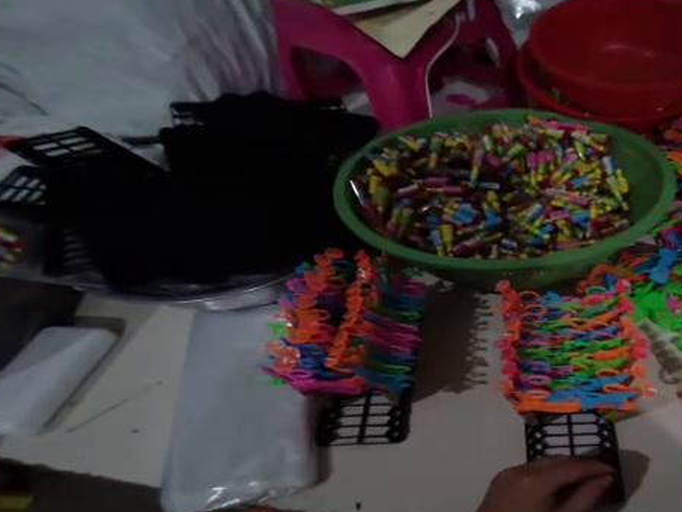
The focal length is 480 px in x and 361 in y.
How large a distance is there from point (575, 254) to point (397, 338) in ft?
0.636

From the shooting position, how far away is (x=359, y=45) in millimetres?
677

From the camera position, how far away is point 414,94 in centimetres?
67.6

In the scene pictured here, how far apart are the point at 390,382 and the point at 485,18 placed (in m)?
0.638

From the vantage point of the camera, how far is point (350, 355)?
1.286ft

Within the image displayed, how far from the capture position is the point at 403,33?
61.3 cm

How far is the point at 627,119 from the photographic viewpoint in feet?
1.838

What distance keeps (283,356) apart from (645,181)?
443 mm

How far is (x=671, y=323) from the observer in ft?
1.385

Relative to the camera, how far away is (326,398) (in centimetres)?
49.0

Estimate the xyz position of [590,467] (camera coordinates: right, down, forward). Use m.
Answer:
(0.162, 0.195, 0.278)

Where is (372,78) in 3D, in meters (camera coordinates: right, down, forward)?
(0.048, -0.295, 0.691)

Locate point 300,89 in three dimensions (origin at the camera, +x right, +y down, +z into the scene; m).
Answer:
(-0.045, -0.322, 0.851)

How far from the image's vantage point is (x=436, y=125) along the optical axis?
63.9 centimetres

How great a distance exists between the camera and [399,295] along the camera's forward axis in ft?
1.525
